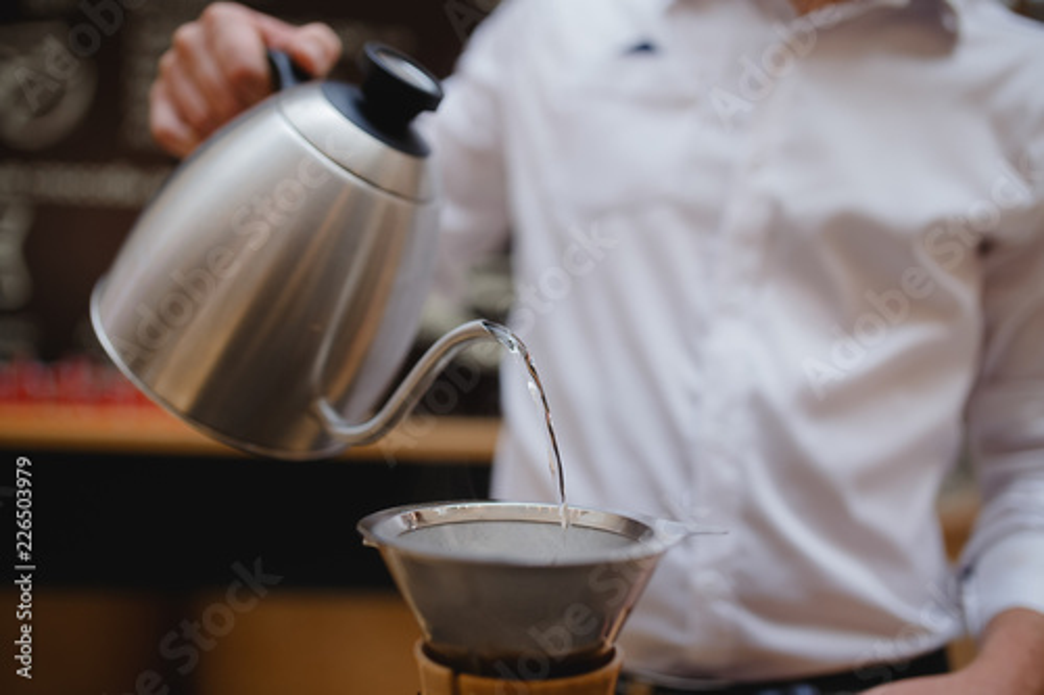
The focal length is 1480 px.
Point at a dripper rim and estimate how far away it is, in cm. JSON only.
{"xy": [537, 514], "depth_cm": 63.2}
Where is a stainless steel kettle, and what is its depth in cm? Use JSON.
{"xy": [287, 270], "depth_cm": 65.7}
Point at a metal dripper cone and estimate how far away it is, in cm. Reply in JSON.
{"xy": [518, 583], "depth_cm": 56.1}
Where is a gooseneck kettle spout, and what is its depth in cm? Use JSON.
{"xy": [408, 387], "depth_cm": 64.6}
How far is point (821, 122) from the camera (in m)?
0.94
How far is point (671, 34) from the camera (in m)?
0.99
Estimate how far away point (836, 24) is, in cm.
94.0
